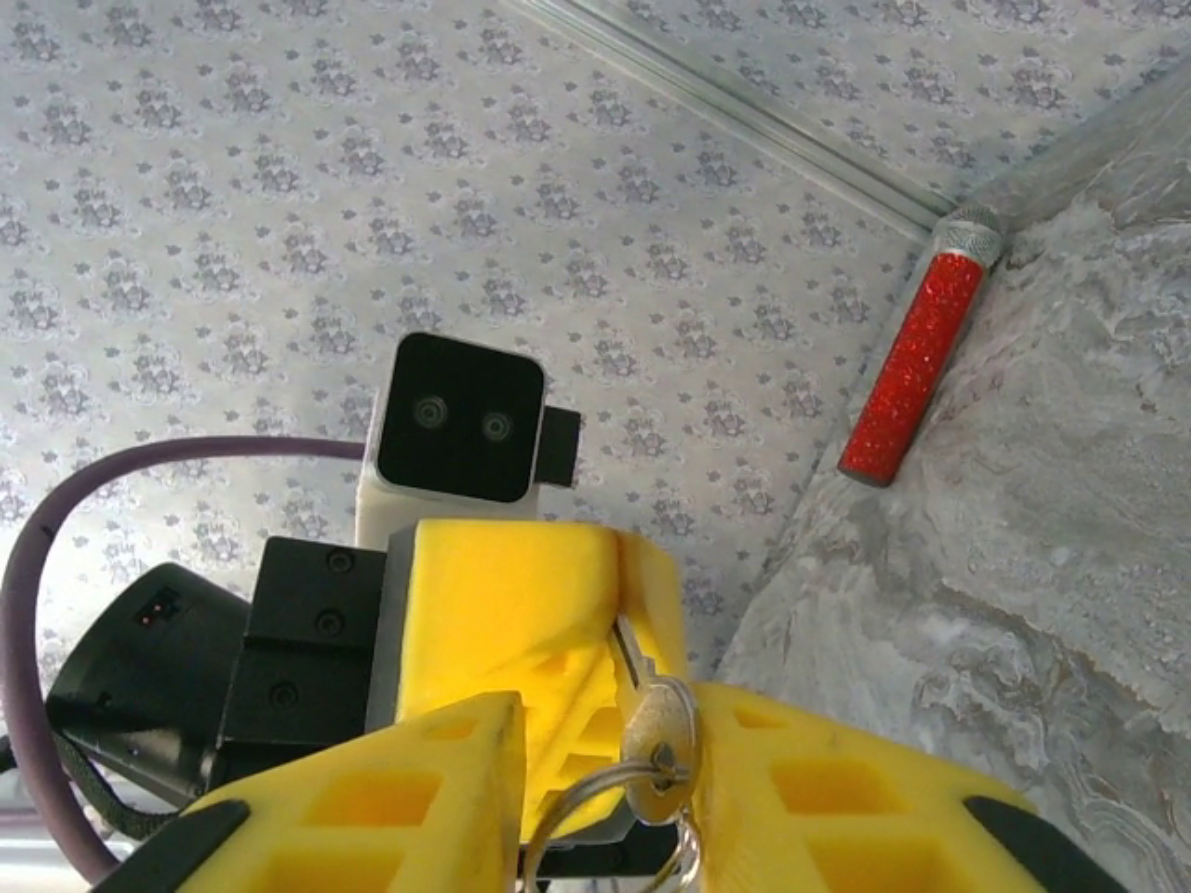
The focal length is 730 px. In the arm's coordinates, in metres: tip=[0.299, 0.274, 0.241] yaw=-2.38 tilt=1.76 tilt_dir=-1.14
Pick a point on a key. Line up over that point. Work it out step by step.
Key: pixel (652, 748)
Spot straight below the gripper: (625, 732)
Gap right in the picture: about 0.002 m
Gap up in the picture: about -0.004 m
Picture right, in the arm's axes = (cos(yaw), sin(yaw)) = (cos(-2.38), sin(-2.38)) = (-0.724, -0.690)
Picture up, in the arm's axes = (-sin(yaw), cos(yaw)) = (0.690, -0.724)
Move = gap right * picture right + gap up * picture up = 0.002 * (-0.724, -0.690) + (-0.004) * (0.690, -0.724) = (-0.004, 0.002) m
Target = tip + move = (0.299, 0.274) + (-0.004, 0.002) = (0.295, 0.276) m
Length of the move = sqrt((-0.004)^2 + 0.002^2) = 0.004 m
Lined up before the move (within 0.02 m)? 0.004 < 0.02, so yes
